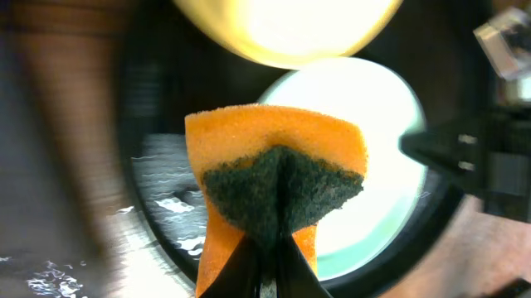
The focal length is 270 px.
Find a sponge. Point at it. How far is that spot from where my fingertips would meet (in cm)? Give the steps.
Where the fingertips would meet: pixel (265, 244), depth ≈ 9.5 cm
Sponge: pixel (277, 156), depth ≈ 8.3 cm
Forward = object depth − fingertip depth = 8.3 − 9.5 = -1.2 cm
Right of the fingertips ≈ 0.4 cm
Down from the fingertips ≈ -3.1 cm
Straight-line distance = √(forward² + right² + down²) = √((-1.2)² + 0.4² + (-3.1)²) = 3.3 cm
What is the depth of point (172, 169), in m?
0.182
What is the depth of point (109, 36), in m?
0.154
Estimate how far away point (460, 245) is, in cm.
34.7
